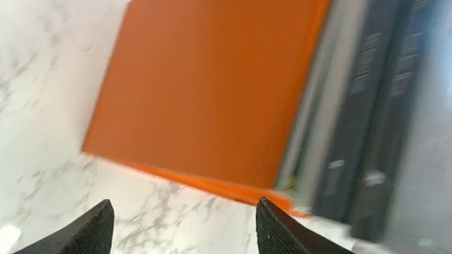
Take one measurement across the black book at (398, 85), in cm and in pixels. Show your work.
True span ≈ 1.5 cm
Edges: (387, 83), (414, 89)
Apparent span = √((414 − 387)² + (89 − 83)²) = 28 px
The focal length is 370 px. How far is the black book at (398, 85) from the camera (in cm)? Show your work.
Distance from the camera = focal length × true span ÷ apparent span = 370 × 1.5 ÷ 28 = 19.8 cm
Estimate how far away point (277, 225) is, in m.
0.11
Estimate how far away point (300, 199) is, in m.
0.24
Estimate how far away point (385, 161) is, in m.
0.19
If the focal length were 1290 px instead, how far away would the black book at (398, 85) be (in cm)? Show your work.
Distance from the camera = focal length × true span ÷ apparent span = 1290 × 1.5 ÷ 28 = 69.1 cm
